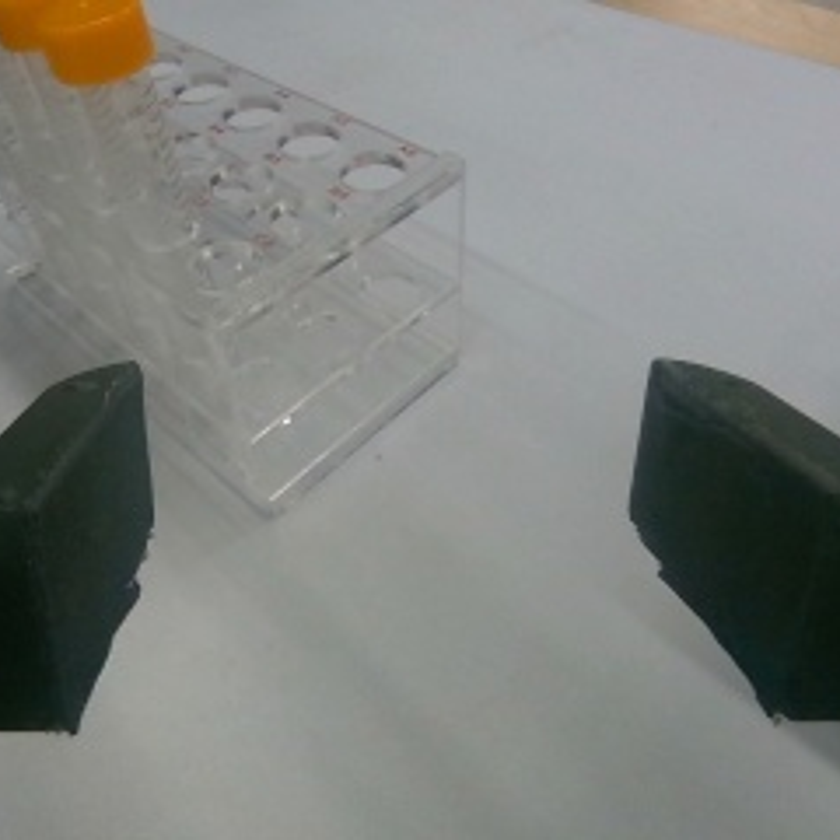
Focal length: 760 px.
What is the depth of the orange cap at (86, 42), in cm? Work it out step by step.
True size: about 2.1 cm
Opposite edges: (43, 42), (152, 42)
Apparent size = 152 - 43 = 109 px
Depth = focal length * true size / apparent size = 760 * 2.1 / 109 = 14.6 cm
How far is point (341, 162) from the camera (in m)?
0.192
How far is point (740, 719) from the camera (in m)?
0.165
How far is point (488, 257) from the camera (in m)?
0.269
